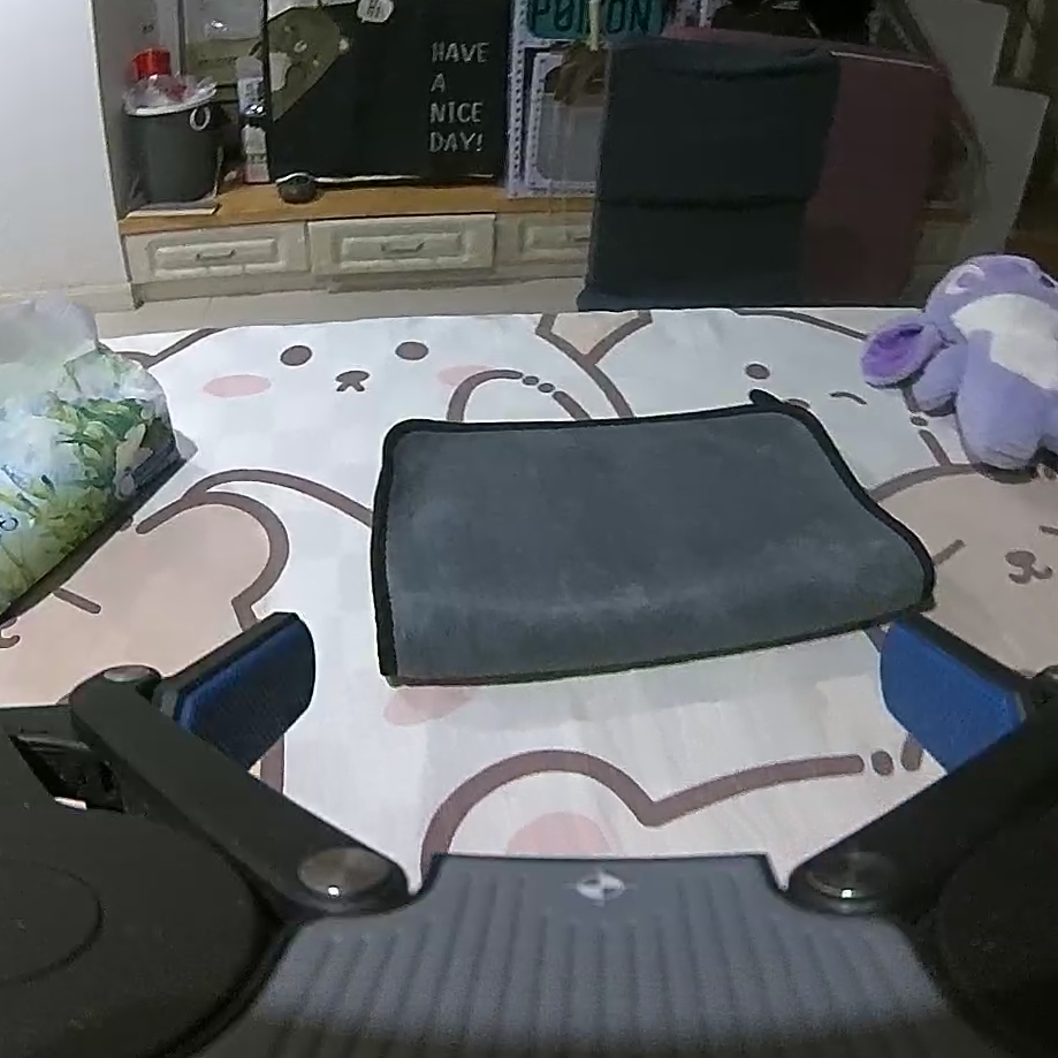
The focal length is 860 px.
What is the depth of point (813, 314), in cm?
72.9
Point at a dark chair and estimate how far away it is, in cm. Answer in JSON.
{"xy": [715, 181], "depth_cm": 128.7}
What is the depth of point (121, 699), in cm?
8.6
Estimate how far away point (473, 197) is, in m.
2.13
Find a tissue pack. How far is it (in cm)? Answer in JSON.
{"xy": [23, 480], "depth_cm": 38.4}
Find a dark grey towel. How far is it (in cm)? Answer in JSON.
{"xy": [633, 537], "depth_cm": 47.9}
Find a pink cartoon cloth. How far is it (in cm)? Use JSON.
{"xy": [600, 745], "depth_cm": 38.0}
